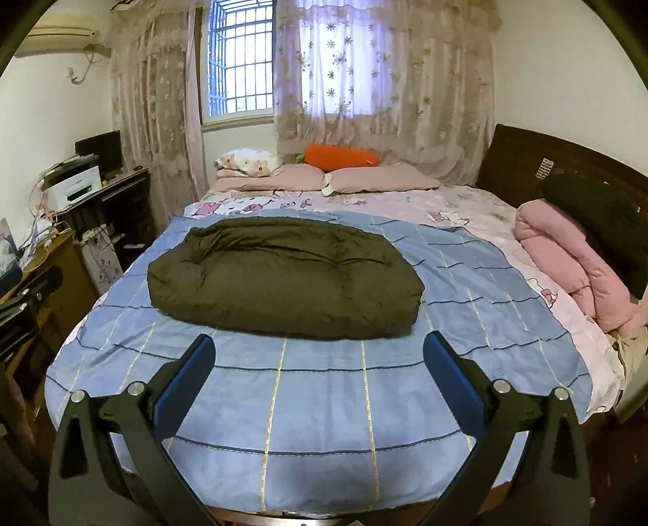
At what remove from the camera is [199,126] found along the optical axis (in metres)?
1.461

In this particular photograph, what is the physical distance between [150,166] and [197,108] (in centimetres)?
58.0

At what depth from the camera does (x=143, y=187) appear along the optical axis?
5.104 feet

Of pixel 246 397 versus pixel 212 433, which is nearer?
pixel 212 433

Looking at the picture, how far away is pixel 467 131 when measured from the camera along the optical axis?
1442 millimetres

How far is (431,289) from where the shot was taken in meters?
0.604

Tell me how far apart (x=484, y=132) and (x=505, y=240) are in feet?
3.949

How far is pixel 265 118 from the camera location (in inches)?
58.84

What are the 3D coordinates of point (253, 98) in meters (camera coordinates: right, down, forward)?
(-0.537, -1.329, 1.629)

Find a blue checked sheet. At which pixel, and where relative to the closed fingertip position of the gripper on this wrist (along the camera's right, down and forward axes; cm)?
(324, 404), offset (0.5, 19.2, 23.4)

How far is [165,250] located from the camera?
2.620ft

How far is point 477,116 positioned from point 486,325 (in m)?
1.739

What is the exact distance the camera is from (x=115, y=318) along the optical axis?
48.7 cm

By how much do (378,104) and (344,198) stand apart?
2.644 feet

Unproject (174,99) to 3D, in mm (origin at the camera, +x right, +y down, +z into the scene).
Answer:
(-1028, -1163, 1246)

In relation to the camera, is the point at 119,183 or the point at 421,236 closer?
the point at 421,236

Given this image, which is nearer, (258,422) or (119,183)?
(258,422)

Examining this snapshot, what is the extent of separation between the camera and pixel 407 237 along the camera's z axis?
83.1 centimetres
